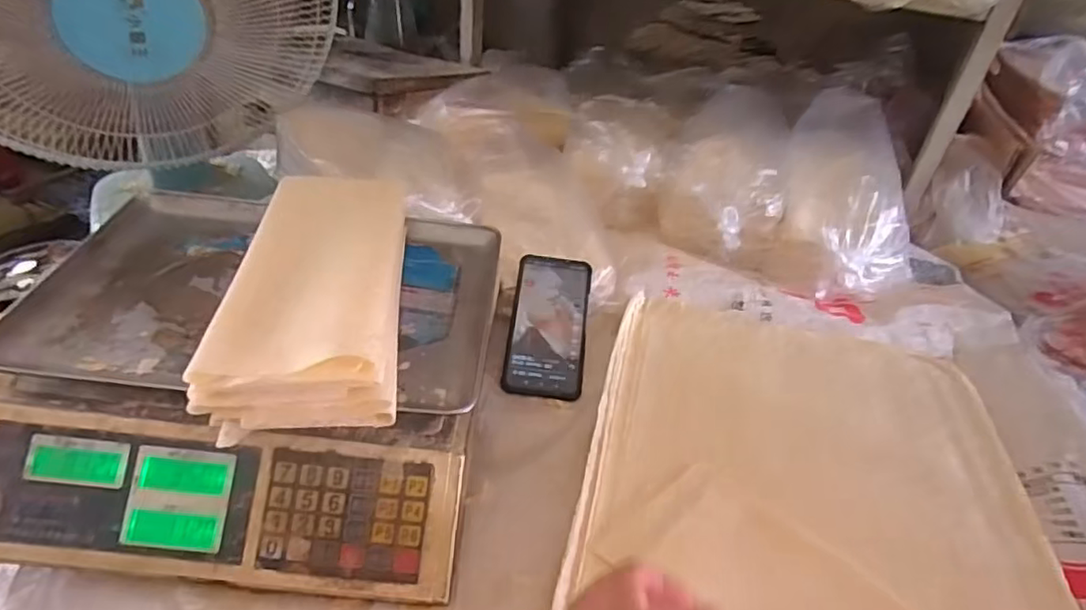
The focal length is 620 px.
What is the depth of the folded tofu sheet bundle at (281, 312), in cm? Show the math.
Edges: (294, 177), (294, 428)
Real size across the view: about 18.1 cm
Size in pixels = 428 - 177 = 251 px
Depth = focal length * real size / size in pixels = 620 * 18.1 / 251 = 44.7 cm
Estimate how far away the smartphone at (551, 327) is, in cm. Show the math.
Edges: (555, 257), (537, 397)
Real size across the view: about 14.1 cm
Size in pixels = sqrt((555 - 537)^2 + (397 - 257)^2) = 141 px
Depth = focal length * real size / size in pixels = 620 * 14.1 / 141 = 62.0 cm
